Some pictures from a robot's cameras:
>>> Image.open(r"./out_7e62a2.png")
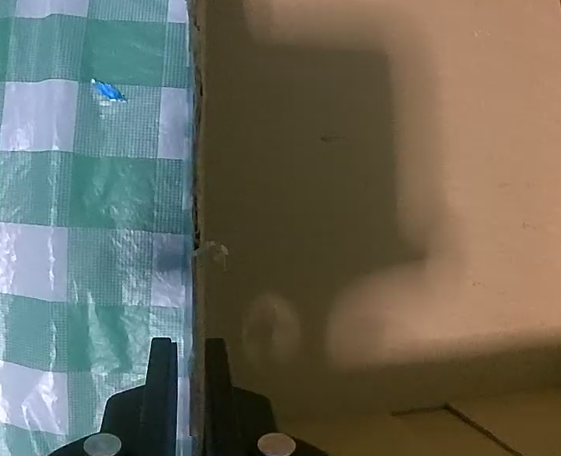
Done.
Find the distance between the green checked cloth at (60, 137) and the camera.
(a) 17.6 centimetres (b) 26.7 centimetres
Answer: (a)
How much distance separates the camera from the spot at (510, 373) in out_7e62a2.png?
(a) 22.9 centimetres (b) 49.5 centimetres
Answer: (a)
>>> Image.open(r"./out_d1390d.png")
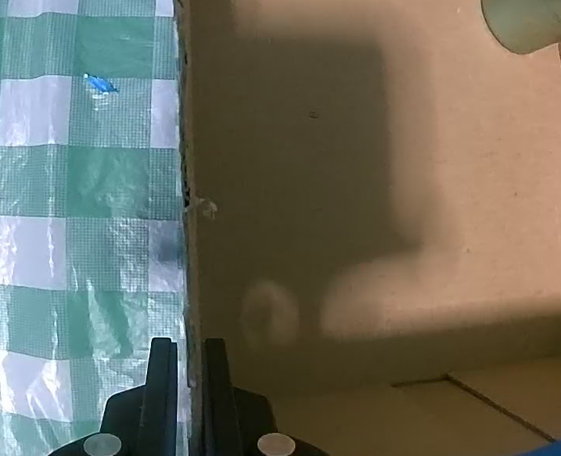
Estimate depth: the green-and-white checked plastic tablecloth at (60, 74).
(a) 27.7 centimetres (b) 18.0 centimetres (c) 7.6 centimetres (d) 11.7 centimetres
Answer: (b)
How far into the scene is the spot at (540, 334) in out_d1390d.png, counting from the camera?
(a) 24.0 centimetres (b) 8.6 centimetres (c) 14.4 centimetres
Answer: (a)
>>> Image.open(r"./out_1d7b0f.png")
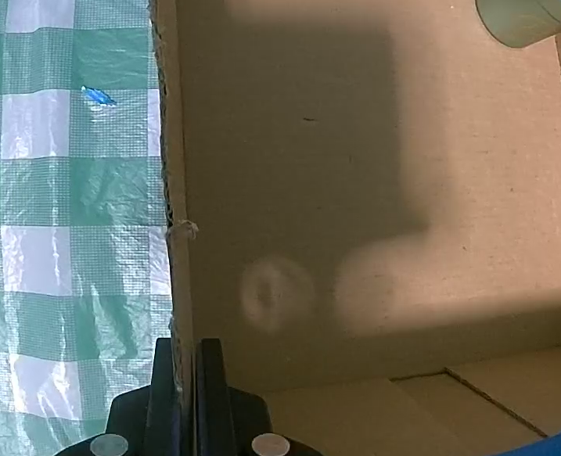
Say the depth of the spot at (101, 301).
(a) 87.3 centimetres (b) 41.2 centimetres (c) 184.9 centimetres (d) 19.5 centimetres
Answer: (d)
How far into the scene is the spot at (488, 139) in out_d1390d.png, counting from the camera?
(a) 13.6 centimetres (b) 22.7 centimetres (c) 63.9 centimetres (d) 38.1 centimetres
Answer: (b)
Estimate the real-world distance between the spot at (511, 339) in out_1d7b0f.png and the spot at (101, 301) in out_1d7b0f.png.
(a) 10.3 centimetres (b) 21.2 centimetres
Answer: (b)
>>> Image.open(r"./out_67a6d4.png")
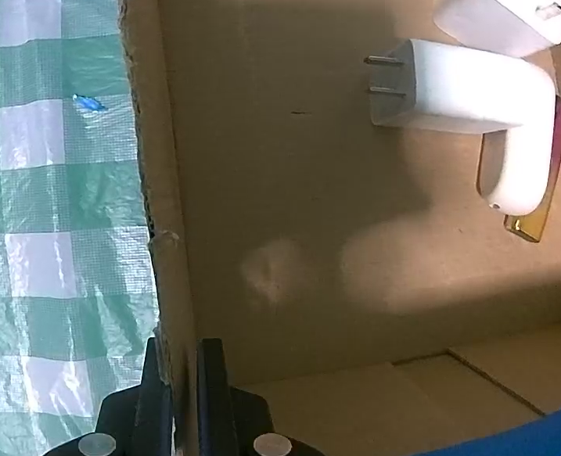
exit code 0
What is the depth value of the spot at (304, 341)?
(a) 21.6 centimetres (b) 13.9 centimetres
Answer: (a)
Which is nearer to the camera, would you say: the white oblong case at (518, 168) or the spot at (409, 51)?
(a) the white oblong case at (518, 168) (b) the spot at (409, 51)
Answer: (b)
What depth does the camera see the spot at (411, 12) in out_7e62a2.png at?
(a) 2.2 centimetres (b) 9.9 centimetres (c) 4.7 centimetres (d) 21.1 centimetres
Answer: (d)
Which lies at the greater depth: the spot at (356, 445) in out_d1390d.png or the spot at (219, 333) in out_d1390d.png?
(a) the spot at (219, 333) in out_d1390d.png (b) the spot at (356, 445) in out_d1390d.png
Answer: (a)
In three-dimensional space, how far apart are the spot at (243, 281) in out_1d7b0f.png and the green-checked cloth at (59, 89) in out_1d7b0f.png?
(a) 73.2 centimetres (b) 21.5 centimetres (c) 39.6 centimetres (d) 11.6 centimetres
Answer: (d)
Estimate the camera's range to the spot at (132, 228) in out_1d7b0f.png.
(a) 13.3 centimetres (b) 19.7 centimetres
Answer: (b)
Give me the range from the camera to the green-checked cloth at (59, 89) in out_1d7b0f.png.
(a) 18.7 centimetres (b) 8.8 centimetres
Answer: (a)
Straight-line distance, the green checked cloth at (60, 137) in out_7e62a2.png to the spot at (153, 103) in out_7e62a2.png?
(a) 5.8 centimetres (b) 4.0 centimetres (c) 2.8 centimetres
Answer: (b)
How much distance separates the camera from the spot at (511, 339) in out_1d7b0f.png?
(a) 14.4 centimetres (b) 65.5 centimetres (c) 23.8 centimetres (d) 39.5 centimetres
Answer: (c)
